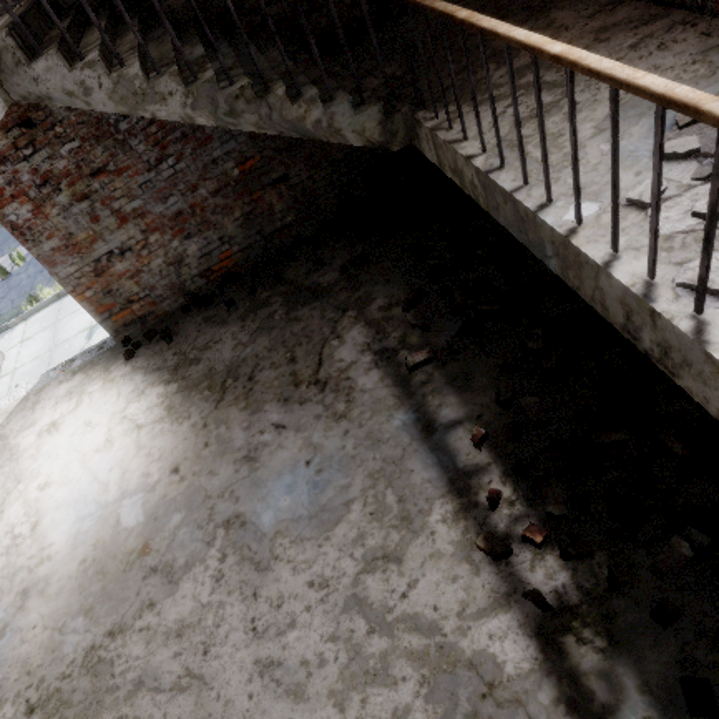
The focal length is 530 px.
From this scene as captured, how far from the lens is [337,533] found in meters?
4.13

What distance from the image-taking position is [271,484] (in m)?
4.69

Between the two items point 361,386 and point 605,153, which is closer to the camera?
point 605,153

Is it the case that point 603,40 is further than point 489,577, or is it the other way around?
point 603,40

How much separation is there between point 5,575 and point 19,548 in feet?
0.98

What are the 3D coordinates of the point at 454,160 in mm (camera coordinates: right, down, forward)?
(613, -1334, 3875)

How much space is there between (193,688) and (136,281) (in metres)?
5.07

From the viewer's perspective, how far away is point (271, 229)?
23.3 ft

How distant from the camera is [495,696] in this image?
10.0ft

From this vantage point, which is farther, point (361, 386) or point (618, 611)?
point (361, 386)

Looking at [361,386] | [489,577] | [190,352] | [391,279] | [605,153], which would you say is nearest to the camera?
[605,153]

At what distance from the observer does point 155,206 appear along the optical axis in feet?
21.1

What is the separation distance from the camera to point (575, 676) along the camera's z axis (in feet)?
9.90

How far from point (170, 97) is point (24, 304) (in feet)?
37.7

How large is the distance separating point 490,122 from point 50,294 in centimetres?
1182

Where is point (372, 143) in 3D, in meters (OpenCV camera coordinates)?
(0.07, -1.65, 4.35)

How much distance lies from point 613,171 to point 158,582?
4.39 m

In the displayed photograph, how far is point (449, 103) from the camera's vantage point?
4208 mm

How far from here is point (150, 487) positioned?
5.19 m

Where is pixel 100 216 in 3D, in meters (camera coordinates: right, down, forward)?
(-3.14, -1.69, 6.28)

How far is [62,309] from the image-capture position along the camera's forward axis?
11.7 metres

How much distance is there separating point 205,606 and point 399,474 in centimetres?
193

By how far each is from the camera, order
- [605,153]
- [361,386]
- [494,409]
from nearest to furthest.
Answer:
[605,153], [494,409], [361,386]
